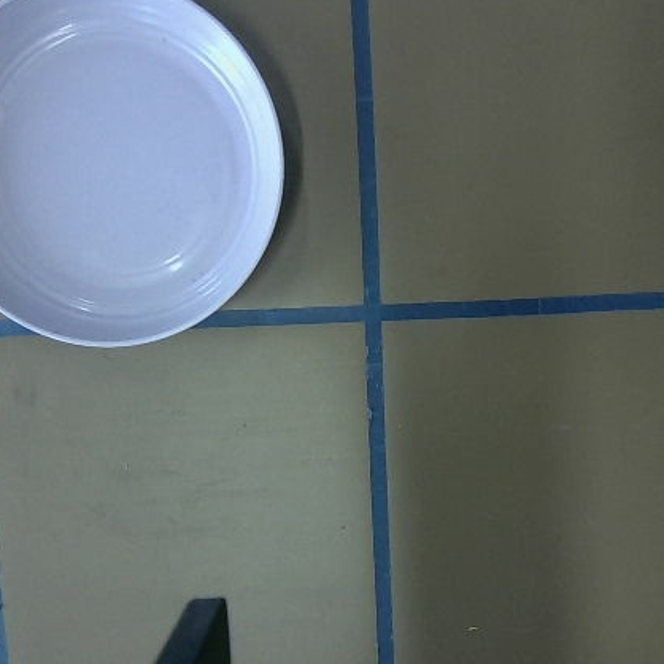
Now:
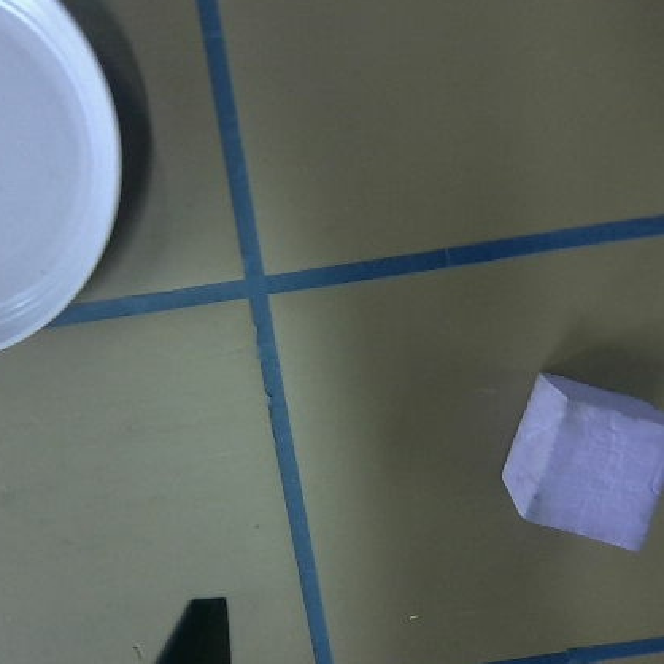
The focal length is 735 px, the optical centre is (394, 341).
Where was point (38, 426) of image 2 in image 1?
[165, 414]
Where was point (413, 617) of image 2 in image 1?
[471, 628]
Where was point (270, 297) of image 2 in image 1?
[383, 324]
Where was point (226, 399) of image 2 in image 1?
[332, 408]
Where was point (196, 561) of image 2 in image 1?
[283, 553]
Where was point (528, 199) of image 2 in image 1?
[613, 264]
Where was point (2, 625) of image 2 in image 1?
[99, 593]
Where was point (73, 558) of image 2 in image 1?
[174, 537]
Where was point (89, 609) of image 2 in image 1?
[180, 587]
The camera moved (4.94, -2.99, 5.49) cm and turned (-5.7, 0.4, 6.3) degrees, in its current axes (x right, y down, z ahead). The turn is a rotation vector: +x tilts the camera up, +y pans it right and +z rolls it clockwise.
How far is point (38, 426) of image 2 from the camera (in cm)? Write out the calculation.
In image 1: (165, 414)
Lens distortion: small
Corrected for the turn = (165, 414) rotated by (5.7, -0.4, -6.3) degrees = (166, 366)
Parallax in x = 166 - 38 = 128 px
Pixels from centre = 166 - 394 = -228 px
Depth = (focal length * move right - pixels from centre * move ahead) / parallax = (735 * 4.94 - (-228) * 5.49) / 128 = (3630.9 - (-1251.72)) / 128 = 4882.62 / 128 = 38.1 cm
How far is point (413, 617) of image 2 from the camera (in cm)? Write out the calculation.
In image 1: (471, 628)
Lens distortion: small
Corrected for the turn = (471, 628) rotated by (5.7, -0.4, -6.3) degrees = (489, 537)
Parallax in y = 537 - 617 = -80 px
Pixels from centre = 537 - 341 = 196 px
Depth = (focal length * move down - pixels from centre * move ahead) / parallax = (735 * (-2.99) - 196 * 5.49) / (-80) = (-2197.65 - 1076.04) / (-80) = -3273.69 / (-80) = 40.9 cm
